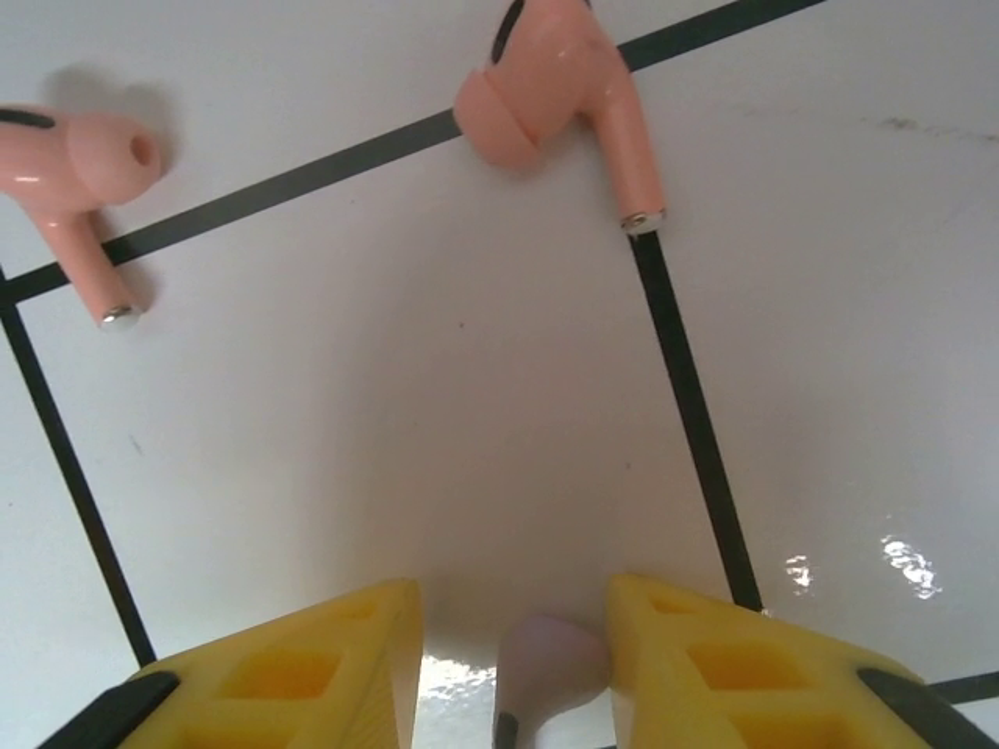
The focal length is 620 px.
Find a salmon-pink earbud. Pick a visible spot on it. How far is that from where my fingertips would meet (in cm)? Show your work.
Where the fingertips would meet: at (512, 608), depth: about 9.3 cm
Salmon-pink earbud: at (67, 164), depth: about 8.3 cm
Forward = object depth - fingertip depth = 8.3 - 9.3 = -1.0 cm
Right of the fingertips: about -6.1 cm
Down from the fingertips: about -6.4 cm
Distance = sqrt(forward^2 + right^2 + down^2) = sqrt((-1.0)^2 + (-6.1)^2 + (-6.4)^2) = 8.9 cm
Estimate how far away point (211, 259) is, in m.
0.09
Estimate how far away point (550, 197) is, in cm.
8.6
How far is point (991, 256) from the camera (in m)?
0.08
